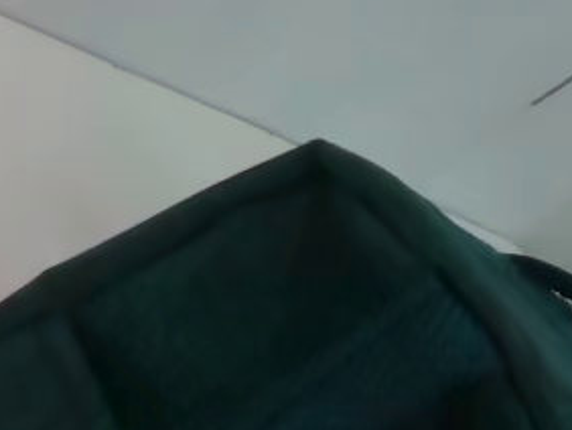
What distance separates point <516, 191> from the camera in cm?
around 90.0 centimetres
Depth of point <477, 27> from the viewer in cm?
around 67.0 centimetres
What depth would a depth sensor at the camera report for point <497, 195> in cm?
around 89.7 centimetres
